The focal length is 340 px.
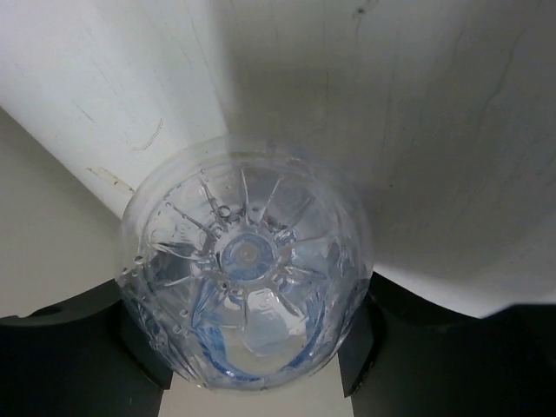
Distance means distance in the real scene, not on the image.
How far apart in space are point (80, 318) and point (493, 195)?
96 mm

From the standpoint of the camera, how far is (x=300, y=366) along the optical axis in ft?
0.310

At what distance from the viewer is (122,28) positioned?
0.090 m

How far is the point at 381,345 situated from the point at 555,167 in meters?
0.050

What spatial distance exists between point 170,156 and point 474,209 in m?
0.110

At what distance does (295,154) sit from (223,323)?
5.3 centimetres

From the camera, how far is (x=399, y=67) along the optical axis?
0.214ft

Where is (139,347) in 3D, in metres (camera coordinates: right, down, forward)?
(-0.034, 0.035, 0.086)

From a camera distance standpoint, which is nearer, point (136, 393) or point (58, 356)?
point (58, 356)

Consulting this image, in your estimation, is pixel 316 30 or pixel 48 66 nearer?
pixel 316 30

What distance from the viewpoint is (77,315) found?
0.069 metres

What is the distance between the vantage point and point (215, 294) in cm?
9.3

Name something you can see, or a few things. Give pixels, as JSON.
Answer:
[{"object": "clear plastic bottle", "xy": [248, 287]}]

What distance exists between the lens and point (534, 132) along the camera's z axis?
64mm

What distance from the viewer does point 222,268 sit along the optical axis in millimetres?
93

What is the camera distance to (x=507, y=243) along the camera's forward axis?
0.094 metres

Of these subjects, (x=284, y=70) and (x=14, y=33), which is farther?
(x=14, y=33)

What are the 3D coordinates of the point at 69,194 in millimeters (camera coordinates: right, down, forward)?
(-157, -14, 262)
